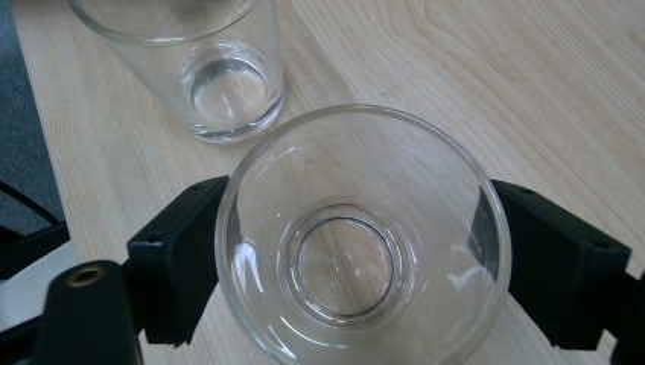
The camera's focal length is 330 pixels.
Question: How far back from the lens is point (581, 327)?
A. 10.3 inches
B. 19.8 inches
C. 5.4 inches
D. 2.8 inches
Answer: D

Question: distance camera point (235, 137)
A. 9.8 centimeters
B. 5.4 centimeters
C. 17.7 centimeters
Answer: C

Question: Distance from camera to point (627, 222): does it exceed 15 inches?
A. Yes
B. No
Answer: B

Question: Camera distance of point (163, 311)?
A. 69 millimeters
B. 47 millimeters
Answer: A

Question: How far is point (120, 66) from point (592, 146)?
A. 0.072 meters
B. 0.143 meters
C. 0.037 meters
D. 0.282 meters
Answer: D

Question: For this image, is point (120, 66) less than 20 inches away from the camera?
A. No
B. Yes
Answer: B

